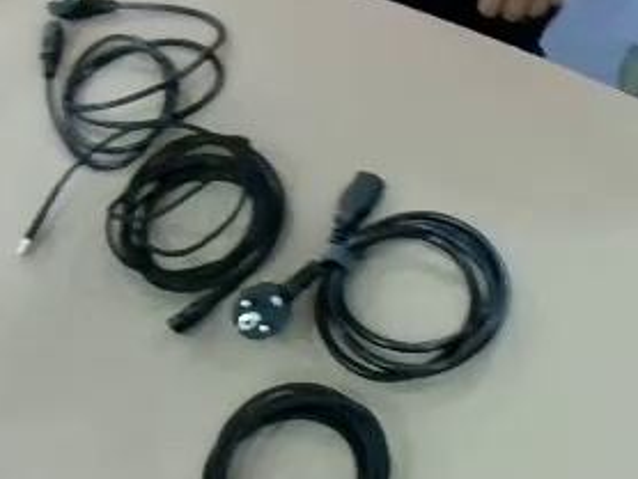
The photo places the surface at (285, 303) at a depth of 21.1 in.
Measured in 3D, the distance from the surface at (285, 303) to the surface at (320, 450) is 3.8 in.
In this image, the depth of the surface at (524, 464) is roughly 19.4 in.
